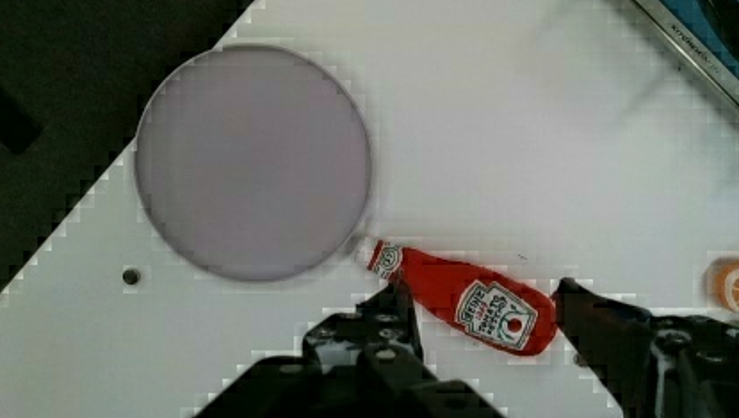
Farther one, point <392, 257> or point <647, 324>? It's point <392, 257>.
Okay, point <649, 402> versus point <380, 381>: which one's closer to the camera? Point <380, 381>, I think.
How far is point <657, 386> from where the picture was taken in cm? About 12.2 centimeters.
